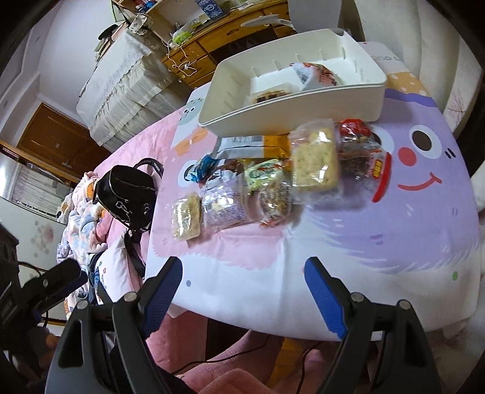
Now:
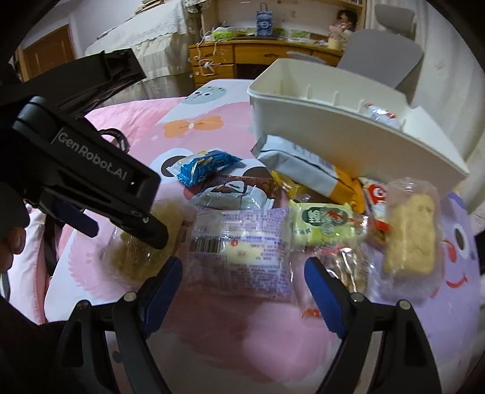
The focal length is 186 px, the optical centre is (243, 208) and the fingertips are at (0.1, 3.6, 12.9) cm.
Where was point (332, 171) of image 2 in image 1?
[260, 142]
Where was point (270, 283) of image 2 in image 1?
[236, 214]
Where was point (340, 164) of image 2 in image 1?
[271, 131]
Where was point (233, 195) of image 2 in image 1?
[217, 178]
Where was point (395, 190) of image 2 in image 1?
[293, 139]
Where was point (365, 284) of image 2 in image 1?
[284, 201]
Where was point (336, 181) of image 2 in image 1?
[262, 147]
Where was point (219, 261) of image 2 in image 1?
[213, 212]
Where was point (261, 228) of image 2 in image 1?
[225, 191]
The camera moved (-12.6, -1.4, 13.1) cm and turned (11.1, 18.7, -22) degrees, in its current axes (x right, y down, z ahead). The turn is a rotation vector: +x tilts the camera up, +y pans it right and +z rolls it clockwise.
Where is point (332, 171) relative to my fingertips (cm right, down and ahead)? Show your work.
In image 1: (260, 142)
Lens distortion: small
Corrected for the turn = (260, 142) rotated by (-11.1, -18.7, 22) degrees = (217, 179)
Shift in x = 217 - 332 = -115 px
Pixels from centre = 217 - 243 = -26 px
Depth = (focal length * move right - pixels from centre * move ahead) / shift = (186 * (-12.6) - (-26) * 13.1) / (-115) = (-2343.6 - (-340.6)) / (-115) = -2003 / (-115) = 17.4 cm
Right of the camera: about 9.2 cm
Down from the camera: about -3.9 cm
Offset = (right, down, depth) - fingertips = (9.2, -3.9, 17.4) - (0.1, 3.6, 12.9) = (9.1, -7.5, 4.5) cm
Between the fingers? no
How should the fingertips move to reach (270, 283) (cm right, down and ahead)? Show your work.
In image 1: (236, 214)
Lens distortion: small
Corrected for the turn = (236, 214) rotated by (-11.1, -18.7, 22) degrees = (163, 236)
Shift in x = 163 - 270 = -107 px
Pixels from centre = 163 - 243 = -80 px
Depth = (focal length * move right - pixels from centre * move ahead) / shift = (186 * (-12.6) - (-80) * 13.1) / (-107) = (-2343.6 - (-1048)) / (-107) = -1295.6 / (-107) = 12.1 cm
Right of the camera: about 1.9 cm
Down from the camera: about 5.2 cm
Offset = (right, down, depth) - fingertips = (1.9, 5.2, 12.1) - (0.1, 3.6, 12.9) = (1.8, 1.6, -0.8) cm
Between the fingers? maybe
